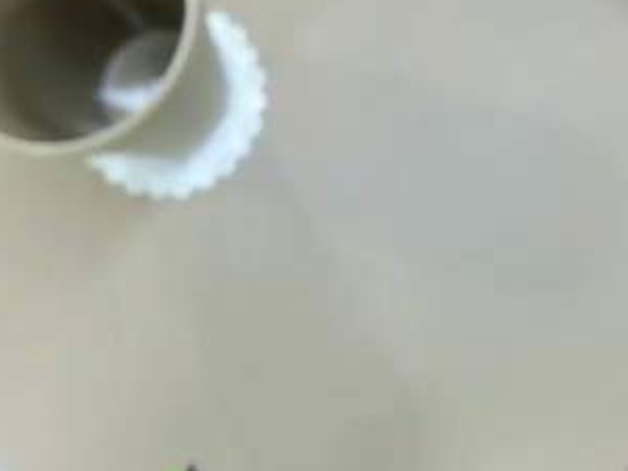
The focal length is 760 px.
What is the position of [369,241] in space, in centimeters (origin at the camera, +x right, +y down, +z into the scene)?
(2.7, 0.3, 37.9)

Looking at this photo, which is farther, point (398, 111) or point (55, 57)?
point (398, 111)

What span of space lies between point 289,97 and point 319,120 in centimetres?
1.9

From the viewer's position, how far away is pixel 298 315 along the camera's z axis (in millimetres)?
381

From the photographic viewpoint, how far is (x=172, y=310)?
0.383m

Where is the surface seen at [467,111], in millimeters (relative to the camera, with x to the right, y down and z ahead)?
(77, -62, 376)

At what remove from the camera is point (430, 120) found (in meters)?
0.377

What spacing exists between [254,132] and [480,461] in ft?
0.672

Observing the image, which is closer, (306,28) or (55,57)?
(55,57)

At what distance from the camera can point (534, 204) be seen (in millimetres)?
376

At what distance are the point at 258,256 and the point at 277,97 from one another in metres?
0.080

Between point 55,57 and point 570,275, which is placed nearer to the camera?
point 55,57

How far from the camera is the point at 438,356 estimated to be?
0.380 meters

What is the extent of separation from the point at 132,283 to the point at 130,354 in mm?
37

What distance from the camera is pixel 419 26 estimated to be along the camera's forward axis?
37.5cm

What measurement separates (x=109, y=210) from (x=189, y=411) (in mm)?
110

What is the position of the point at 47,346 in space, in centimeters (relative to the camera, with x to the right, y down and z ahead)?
(-14.1, 5.8, 38.6)

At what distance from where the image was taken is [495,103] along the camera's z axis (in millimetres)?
375

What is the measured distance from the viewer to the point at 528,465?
1.249 ft

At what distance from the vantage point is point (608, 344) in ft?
1.238

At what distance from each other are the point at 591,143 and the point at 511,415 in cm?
14.7
